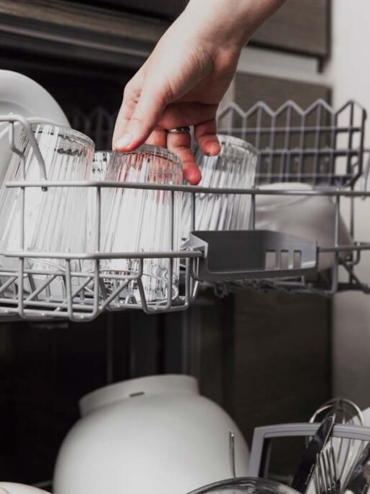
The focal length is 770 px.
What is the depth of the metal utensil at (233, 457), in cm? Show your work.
Edge pixels: (231, 431), (233, 478)
Physical span ≈ 4.3 cm
Span in pixels = √((233 − 231)² + (478 − 431)²) = 47 px
Depth = focal length × physical span ÷ span in pixels = 770 × 4.3 ÷ 47 = 70.4 cm
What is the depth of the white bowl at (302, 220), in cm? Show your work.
Edge pixels: (258, 185), (348, 245)
Physical span ≈ 10.7 cm
Span in pixels = √((348 − 258)² + (245 − 185)²) = 108 px
Depth = focal length × physical span ÷ span in pixels = 770 × 10.7 ÷ 108 = 76.3 cm
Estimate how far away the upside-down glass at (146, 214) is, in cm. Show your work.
Edge pixels: (142, 146), (139, 302)
Physical span ≈ 11.4 cm
Span in pixels = √((142 − 139)² + (302 − 146)²) = 156 px
Depth = focal length × physical span ÷ span in pixels = 770 × 11.4 ÷ 156 = 56.3 cm
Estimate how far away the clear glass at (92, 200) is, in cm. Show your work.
Edge pixels: (102, 150), (92, 252)
Physical span ≈ 7.4 cm
Span in pixels = √((102 − 92)² + (252 − 150)²) = 102 px
Depth = focal length × physical span ÷ span in pixels = 770 × 7.4 ÷ 102 = 55.9 cm
